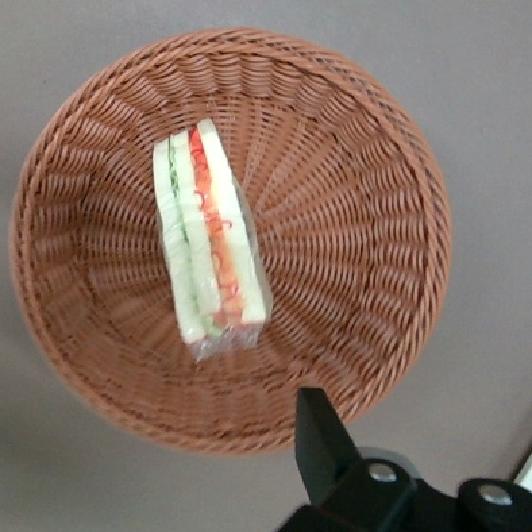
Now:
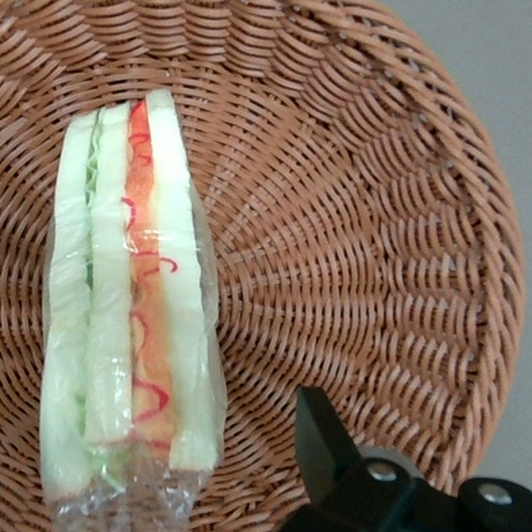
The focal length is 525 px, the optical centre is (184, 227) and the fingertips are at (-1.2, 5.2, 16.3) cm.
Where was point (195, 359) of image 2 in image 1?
[248, 269]
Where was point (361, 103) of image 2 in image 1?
[332, 106]
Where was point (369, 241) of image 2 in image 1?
[355, 189]
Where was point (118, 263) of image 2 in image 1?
[199, 228]
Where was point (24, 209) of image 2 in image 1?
[132, 204]
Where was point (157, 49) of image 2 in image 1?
[198, 91]
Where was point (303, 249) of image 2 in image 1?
[311, 201]
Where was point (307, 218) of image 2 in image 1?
[310, 181]
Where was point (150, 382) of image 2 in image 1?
[227, 284]
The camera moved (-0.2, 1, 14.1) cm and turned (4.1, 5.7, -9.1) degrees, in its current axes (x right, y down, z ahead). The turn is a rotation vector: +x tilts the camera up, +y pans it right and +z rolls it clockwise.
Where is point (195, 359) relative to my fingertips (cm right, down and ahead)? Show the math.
Same point in image 1: (248, 269)
Lens distortion: small
Without the rotation = (248, 269) rotated by (-4.1, -5.7, 9.1) degrees = (186, 312)
Disparity in y = 312 - 359 = -47 px
Pixels from centre = 312 - 227 = 85 px
Depth = (focal length · move down - pixels from centre · move ahead) / disparity = (525 · 1 - 85 · 14.1) / (-47) = (525 - 1198.5) / (-47) = -673.5 / (-47) = 14.3 cm
Right of the camera = (x - centre x) · depth / focal length = (195 - 184) · 14.3 / 525 = 0.3 cm
Down from the camera = (y - centre y) · depth / focal length = (359 - 227) · 14.3 / 525 = 3.6 cm
Offset = (right, down, depth) - fingertips = (0.3, 3.6, 14.3) - (-1.2, 5.2, 16.3) = (1.5, -1.6, -2.0) cm
Between the fingers? no
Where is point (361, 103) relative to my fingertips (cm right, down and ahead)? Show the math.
Same point in image 1: (332, 106)
Lens distortion: small
Without the rotation = (332, 106) rotated by (-4.1, -5.7, 9.1) degrees = (289, 167)
Disparity in x = 289 - 361 = -72 px
Pixels from centre = 289 - 184 = 105 px
Depth = (focal length · move right - pixels from centre · move ahead) / disparity = (525 · (-0.2) - 105 · 14.1) / (-72) = (-105 - 1480.5) / (-72) = -1585.5 / (-72) = 22.0 cm
Right of the camera = (x - centre x) · depth / focal length = (361 - 184) · 22.0 / 525 = 7.4 cm
Down from the camera = (y - centre y) · depth / focal length = (103 - 227) · 22.0 / 525 = -5.2 cm
Offset = (right, down, depth) - fingertips = (7.4, -5.2, 22.0) - (-1.2, 5.2, 16.3) = (8.6, -10.4, 5.7) cm
Between the fingers? no
